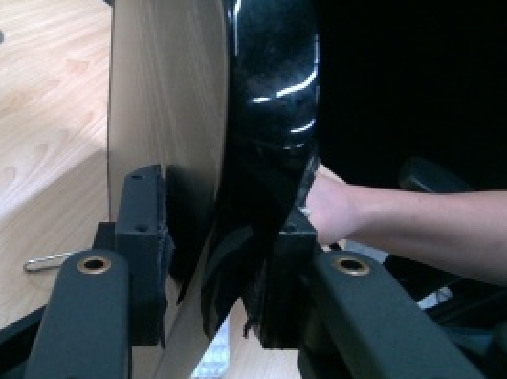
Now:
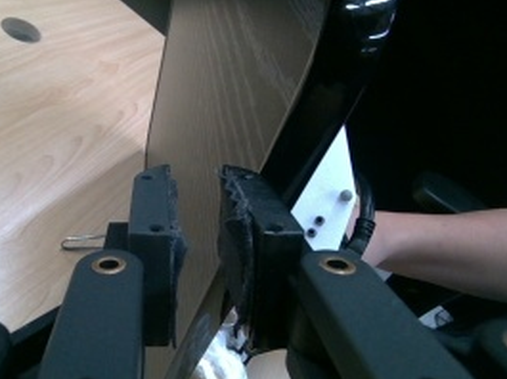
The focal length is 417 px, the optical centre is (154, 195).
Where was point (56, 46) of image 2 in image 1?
[20, 47]
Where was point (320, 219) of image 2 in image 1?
hidden
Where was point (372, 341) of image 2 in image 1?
on the gripper
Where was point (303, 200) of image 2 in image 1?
hidden
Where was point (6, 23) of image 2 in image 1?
out of view
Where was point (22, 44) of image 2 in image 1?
out of view
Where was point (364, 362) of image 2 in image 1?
on the gripper
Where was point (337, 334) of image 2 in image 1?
on the gripper
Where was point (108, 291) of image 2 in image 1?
on the gripper
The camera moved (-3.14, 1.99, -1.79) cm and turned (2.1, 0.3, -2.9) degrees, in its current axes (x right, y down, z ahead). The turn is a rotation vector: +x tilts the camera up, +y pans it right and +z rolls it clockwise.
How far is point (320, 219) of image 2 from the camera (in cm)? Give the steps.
In image 1: hidden, so can't triangulate
Estimated depth ≈ 19.2 cm
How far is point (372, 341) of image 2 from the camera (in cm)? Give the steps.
In image 1: it moves with the camera, so can't triangulate
Estimated depth ≈ 5.7 cm
